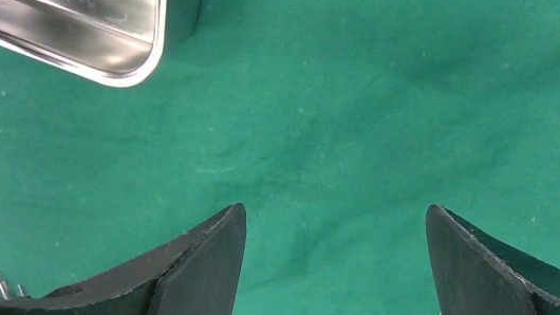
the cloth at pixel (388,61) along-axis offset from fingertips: 0.087 metres.
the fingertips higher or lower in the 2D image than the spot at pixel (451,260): Higher.
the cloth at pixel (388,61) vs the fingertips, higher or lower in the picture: Higher.
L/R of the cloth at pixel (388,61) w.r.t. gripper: Right.
